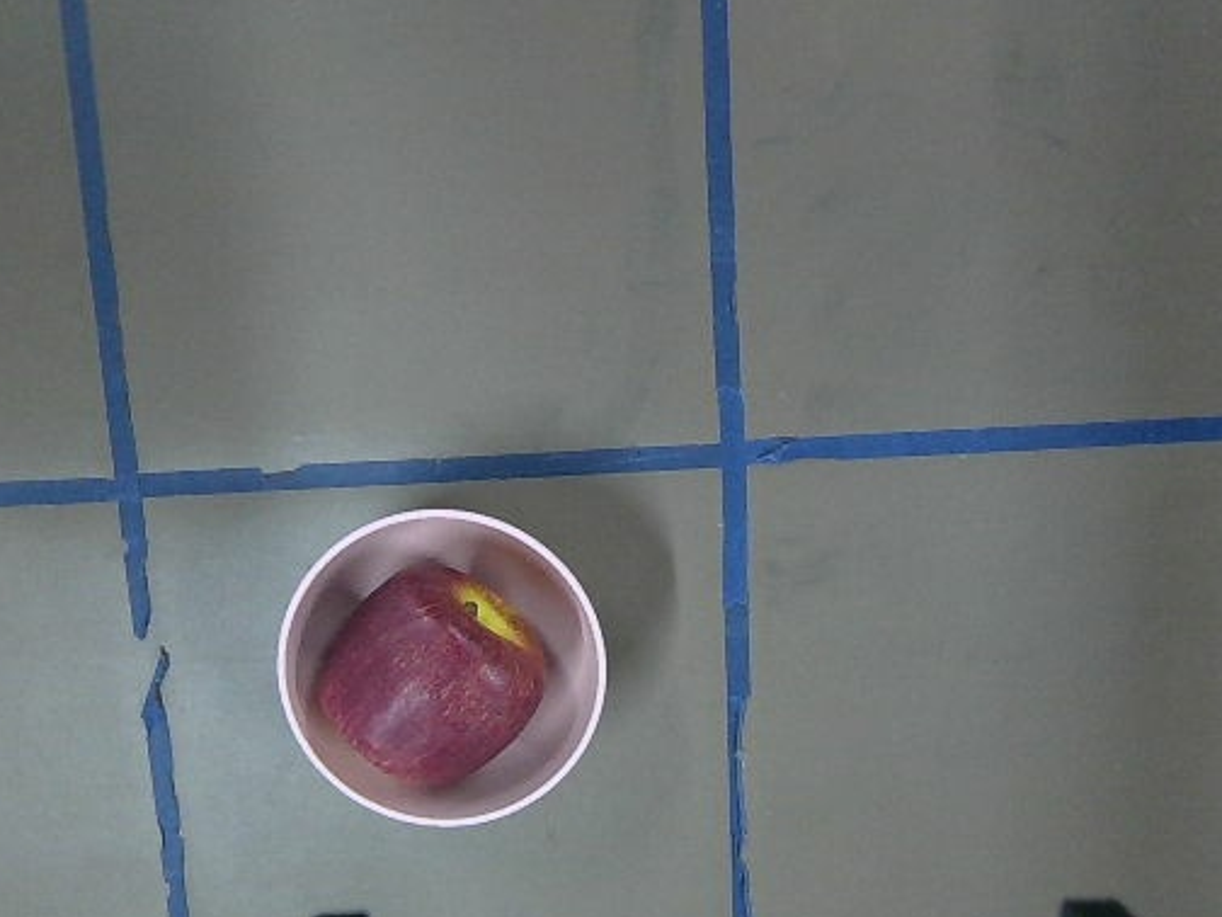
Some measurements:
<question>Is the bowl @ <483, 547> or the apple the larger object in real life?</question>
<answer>bowl</answer>
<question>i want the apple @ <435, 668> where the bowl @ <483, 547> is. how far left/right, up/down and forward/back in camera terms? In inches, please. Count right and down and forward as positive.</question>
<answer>[+0.5, -1.7, +1.2]</answer>
